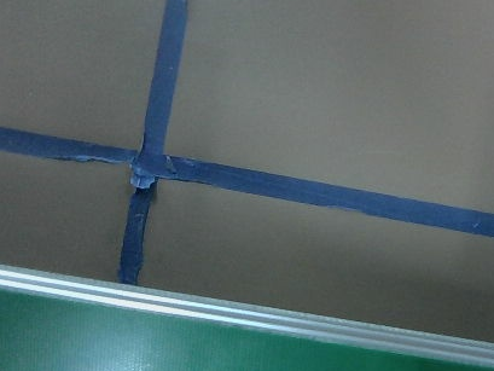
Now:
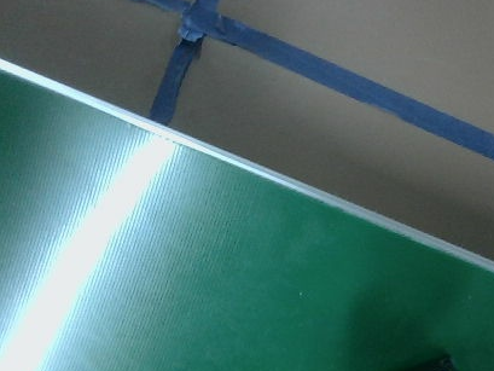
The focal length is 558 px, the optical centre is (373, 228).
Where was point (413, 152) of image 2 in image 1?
[385, 243]
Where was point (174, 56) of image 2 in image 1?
[132, 205]
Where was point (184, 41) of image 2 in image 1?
[138, 189]
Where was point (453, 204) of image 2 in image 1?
[436, 284]
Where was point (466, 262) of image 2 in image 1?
[456, 361]
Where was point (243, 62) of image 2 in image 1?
[199, 195]
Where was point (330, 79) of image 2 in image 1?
[287, 191]
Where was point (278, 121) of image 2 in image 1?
[246, 244]
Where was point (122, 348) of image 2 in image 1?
out of view
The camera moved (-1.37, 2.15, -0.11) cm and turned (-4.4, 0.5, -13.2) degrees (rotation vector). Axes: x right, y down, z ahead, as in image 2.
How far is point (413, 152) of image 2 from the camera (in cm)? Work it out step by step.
Match in image 1: (385, 243)
Lens distortion: small
With the camera's turn undone = (385, 243) rotated by (4.4, -0.5, 13.2) degrees = (381, 202)
Disparity in y = 202 - 152 = 50 px
Pixels from centre = 202 - 228 = -26 px
Depth = (focal length × move down - pixels from centre × move ahead) / disparity = (558 × 2.15 - (-26) × (-0.11)) / 50 = (1199.7 - 2.86) / 50 = 1196.84 / 50 = 23.9 cm
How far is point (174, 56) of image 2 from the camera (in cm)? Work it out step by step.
Match in image 1: (132, 205)
Lens distortion: small
With the camera's turn undone = (132, 205) rotated by (4.4, -0.5, 13.2) degrees = (141, 106)
Disparity in y = 106 - 56 = 50 px
Pixels from centre = 106 - 228 = -122 px
Depth = (focal length × move down - pixels from centre × move ahead) / disparity = (558 × 2.15 - (-122) × (-0.11)) / 50 = (1199.7 - 13.42) / 50 = 1186.28 / 50 = 23.7 cm
